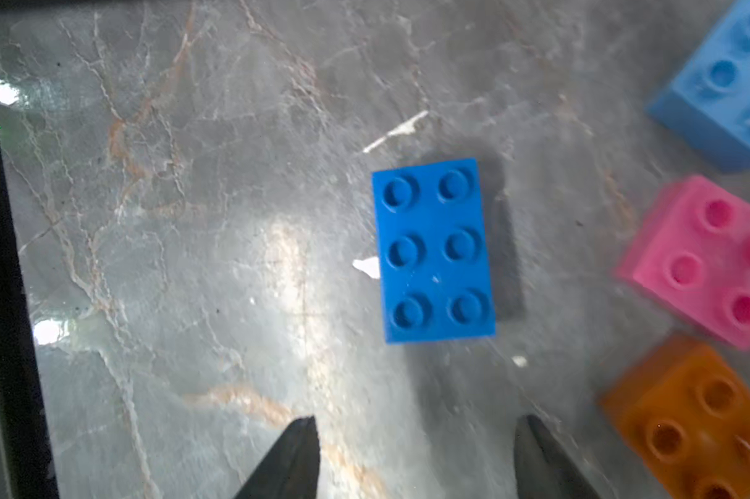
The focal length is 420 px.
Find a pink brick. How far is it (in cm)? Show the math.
Position in the image: (712, 258)
Opposite edges: (681, 315), (747, 203)
Size in pixels = sqrt((747 - 681)^2 + (315 - 203)^2) = 130 px
Real size ≈ 3.2 cm
Distance = focal length * real size / size in pixels = 420 * 3.2 / 130 = 10.3 cm
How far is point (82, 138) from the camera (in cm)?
16.6
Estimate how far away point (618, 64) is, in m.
0.135
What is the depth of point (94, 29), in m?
0.170
